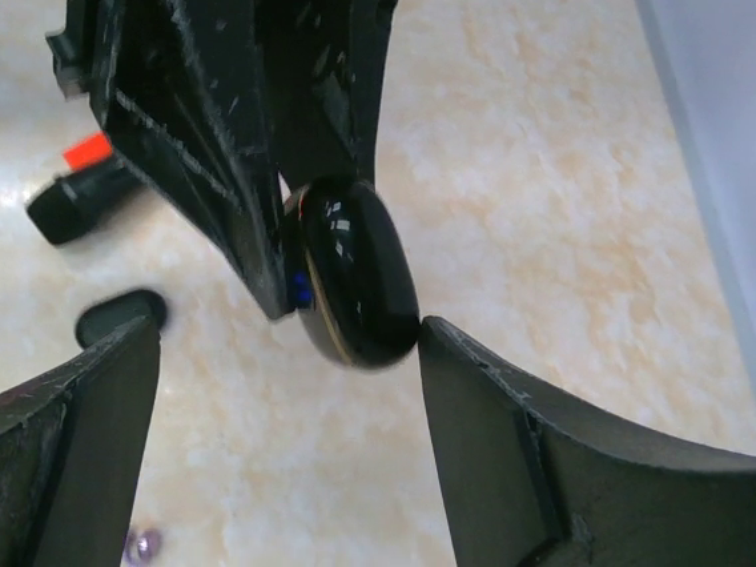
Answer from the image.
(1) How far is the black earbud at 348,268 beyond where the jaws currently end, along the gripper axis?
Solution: 0.3 in.
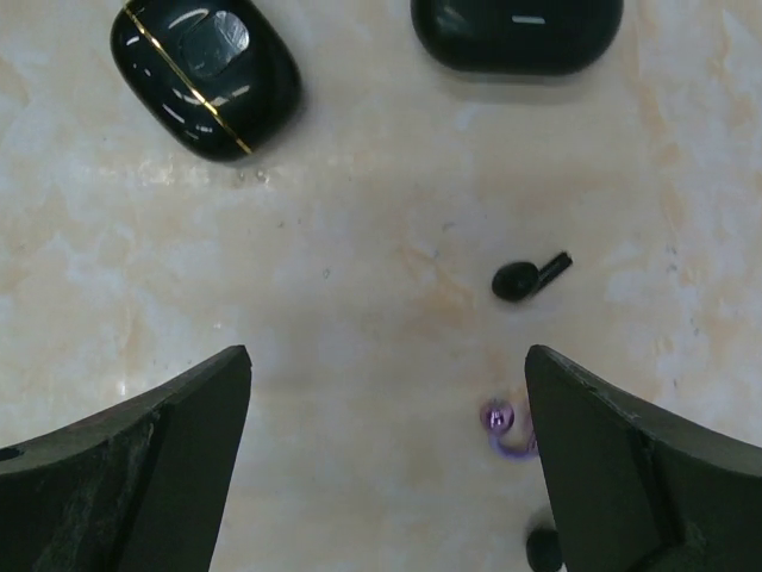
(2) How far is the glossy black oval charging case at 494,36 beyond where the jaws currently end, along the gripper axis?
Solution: 3.1 in.
